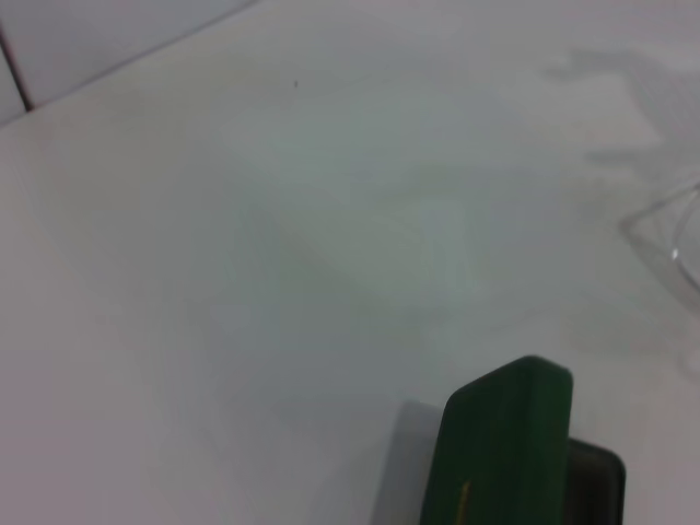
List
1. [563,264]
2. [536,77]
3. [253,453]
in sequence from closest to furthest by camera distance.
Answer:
[253,453] → [563,264] → [536,77]

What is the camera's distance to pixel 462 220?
0.364 meters

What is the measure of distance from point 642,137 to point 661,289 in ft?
0.346

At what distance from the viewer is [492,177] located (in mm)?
377

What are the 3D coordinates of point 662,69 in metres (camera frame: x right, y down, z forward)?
(0.206, -0.127, 0.433)

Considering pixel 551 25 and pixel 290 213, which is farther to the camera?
pixel 551 25

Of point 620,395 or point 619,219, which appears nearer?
point 620,395

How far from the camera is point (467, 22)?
1.460 ft

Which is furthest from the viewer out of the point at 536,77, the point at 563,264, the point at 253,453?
the point at 536,77

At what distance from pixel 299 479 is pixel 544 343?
0.444 ft

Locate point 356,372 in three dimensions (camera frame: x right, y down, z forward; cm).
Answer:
(0.6, 5.0, 31.3)

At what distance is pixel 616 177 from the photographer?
38.0 centimetres

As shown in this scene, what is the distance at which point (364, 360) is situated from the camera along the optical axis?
31.5cm

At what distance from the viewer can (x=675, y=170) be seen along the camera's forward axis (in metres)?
0.387

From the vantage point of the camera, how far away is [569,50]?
0.435 metres

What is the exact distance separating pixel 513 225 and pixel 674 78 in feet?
0.563

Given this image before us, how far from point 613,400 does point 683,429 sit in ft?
0.107

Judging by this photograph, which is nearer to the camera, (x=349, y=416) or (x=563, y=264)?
(x=349, y=416)

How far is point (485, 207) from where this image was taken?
36.6 cm

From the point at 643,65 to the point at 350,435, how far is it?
1.021 ft

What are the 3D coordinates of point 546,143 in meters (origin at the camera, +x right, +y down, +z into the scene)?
(0.119, -0.071, 0.392)

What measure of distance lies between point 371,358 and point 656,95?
10.14 inches

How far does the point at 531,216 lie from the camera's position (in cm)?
36.2
